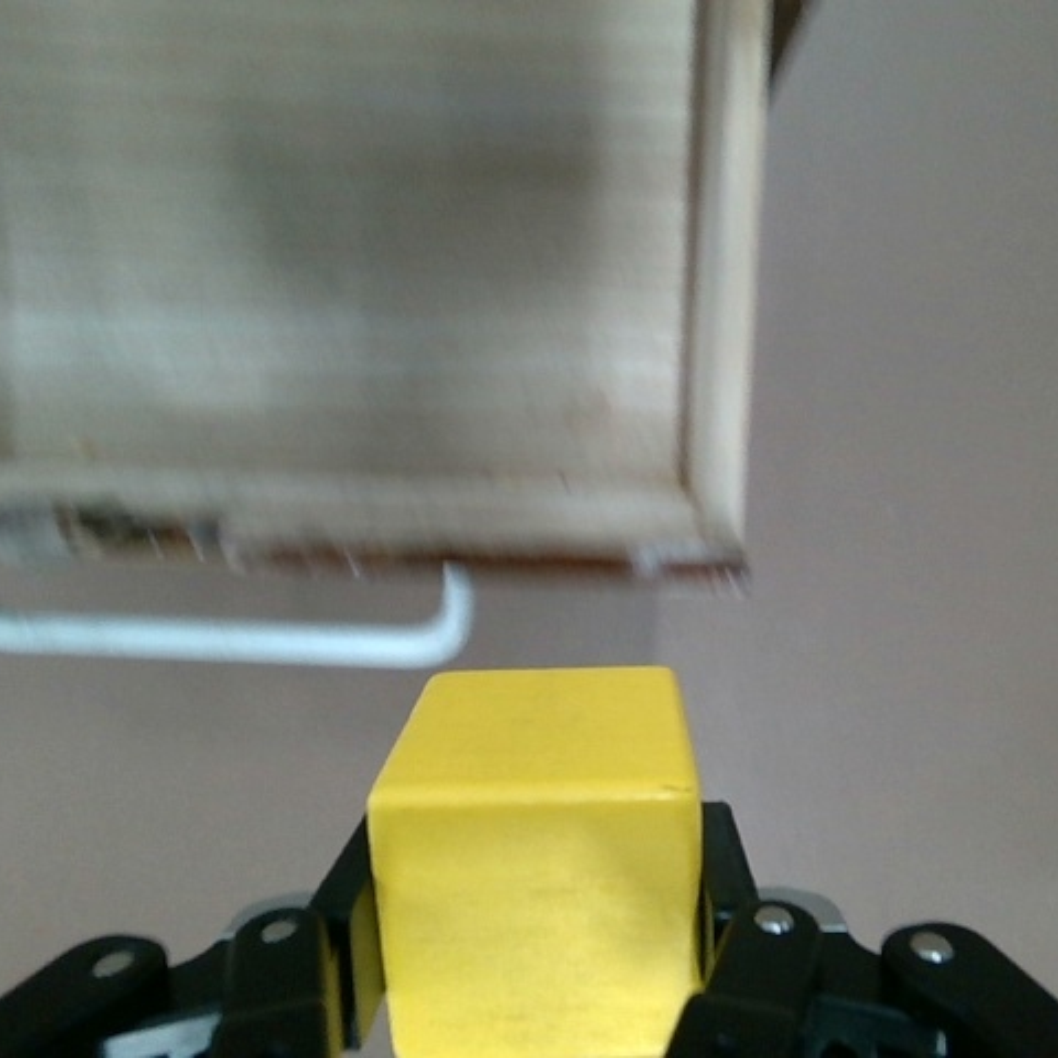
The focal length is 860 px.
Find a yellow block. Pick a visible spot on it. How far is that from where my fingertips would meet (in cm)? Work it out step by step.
Where the fingertips would meet: at (548, 843), depth ≈ 16.4 cm
Yellow block: at (534, 803), depth ≈ 13.2 cm
Ahead = object depth − fingertip depth = 13.2 − 16.4 = -3.2 cm
Right of the fingertips ≈ 0.0 cm
Down from the fingertips ≈ -1.8 cm
Distance = √(ahead² + right² + down²) = √((-3.2)² + 0.0² + (-1.8)²) = 3.7 cm
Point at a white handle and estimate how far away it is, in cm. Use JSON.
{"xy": [426, 644], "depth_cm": 40.5}
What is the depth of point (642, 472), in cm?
30.1
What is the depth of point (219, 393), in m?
0.304
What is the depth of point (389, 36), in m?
0.299
